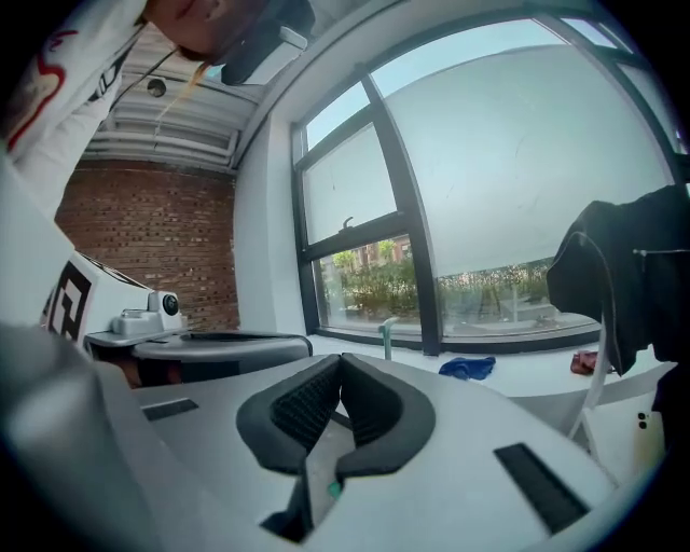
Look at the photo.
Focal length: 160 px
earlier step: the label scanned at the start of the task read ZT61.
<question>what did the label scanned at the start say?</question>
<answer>the label read ZT61.</answer>
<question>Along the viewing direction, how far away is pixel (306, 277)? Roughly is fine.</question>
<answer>The distance between the lens and pixel (306, 277) is 133 centimetres.</answer>
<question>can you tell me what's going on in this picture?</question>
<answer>a fisheye view from a gripper with black jaws shows a room with a big window, a brick wall, a white surface with a few items on it, and part of a person in white at the upper left.</answer>
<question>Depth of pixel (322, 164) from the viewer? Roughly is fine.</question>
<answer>The distance from the camera to pixel (322, 164) is 118 centimetres.</answer>
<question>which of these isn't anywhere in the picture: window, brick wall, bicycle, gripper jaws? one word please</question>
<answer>bicycle</answer>
